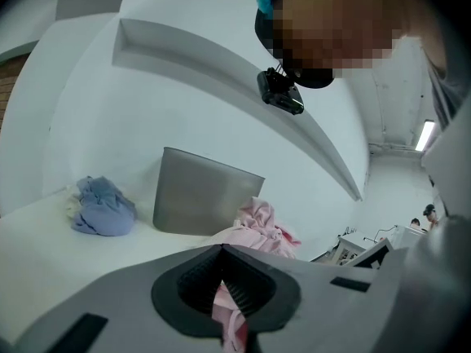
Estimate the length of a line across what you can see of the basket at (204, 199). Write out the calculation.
Physical size: about 23.2 cm
Opposite edges: (196, 235), (215, 160)
Size in the image = sqrt((215 - 196)^2 + (235 - 160)^2) = 77 px
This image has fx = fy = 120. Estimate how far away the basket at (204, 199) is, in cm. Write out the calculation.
Depth = focal length * physical size / size in the image = 120 * 23.2 / 77 = 36.2 cm
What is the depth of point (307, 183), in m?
0.94
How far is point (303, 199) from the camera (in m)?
0.96
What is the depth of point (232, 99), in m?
0.55
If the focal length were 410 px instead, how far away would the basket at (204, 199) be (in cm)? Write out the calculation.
Depth = focal length * physical size / size in the image = 410 * 23.2 / 77 = 123.5 cm
